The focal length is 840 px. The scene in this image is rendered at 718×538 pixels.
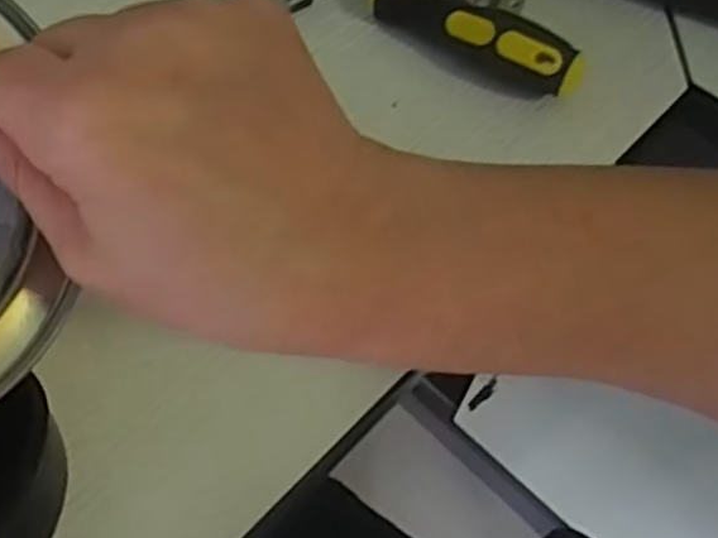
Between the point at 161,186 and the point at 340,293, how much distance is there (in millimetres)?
47

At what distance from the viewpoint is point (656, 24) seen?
0.44 m

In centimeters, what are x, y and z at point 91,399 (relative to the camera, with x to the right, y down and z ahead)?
(-10.1, 4.9, 31.4)

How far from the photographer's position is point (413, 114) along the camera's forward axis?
1.304 feet

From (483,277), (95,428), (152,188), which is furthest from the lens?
(95,428)

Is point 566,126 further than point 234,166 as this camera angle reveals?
Yes

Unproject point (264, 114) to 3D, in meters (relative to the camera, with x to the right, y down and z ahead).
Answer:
(-0.021, -0.034, 0.179)

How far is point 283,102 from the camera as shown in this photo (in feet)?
0.60

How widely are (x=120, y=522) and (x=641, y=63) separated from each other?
1.053ft

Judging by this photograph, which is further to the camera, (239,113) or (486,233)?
(486,233)

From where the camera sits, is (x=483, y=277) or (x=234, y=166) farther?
(x=483, y=277)

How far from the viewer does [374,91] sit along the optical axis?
403 mm

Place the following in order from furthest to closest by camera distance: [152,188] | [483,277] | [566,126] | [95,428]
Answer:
1. [566,126]
2. [95,428]
3. [483,277]
4. [152,188]

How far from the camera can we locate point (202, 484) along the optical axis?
311mm

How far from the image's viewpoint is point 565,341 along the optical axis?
0.685 ft

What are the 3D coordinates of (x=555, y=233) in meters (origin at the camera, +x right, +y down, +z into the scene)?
(0.047, -0.009, 0.212)

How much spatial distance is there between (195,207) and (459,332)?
2.66 inches

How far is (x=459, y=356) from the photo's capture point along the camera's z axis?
0.662 feet

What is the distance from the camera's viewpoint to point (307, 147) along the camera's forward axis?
187mm

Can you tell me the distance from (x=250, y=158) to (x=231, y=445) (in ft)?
0.54

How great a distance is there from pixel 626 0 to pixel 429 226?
0.999 ft

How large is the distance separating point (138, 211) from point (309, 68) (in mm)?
58

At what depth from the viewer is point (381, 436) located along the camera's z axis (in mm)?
1049
